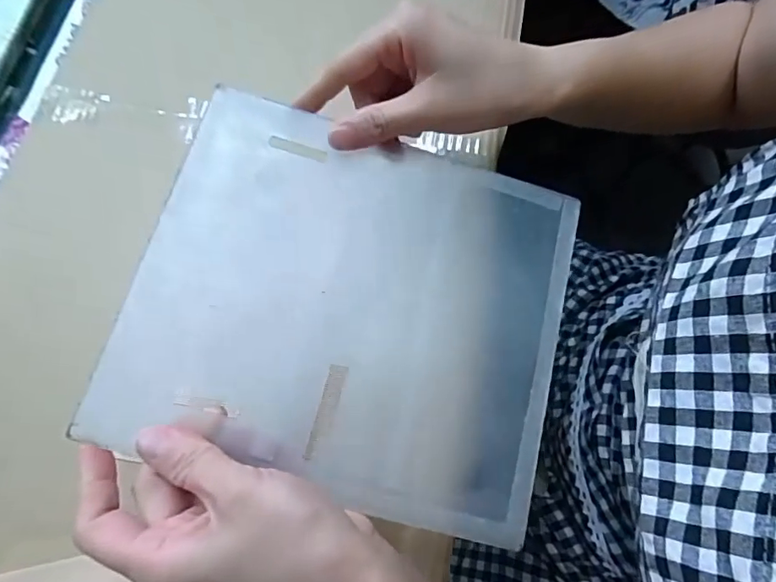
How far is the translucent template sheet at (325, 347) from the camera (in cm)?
26.1
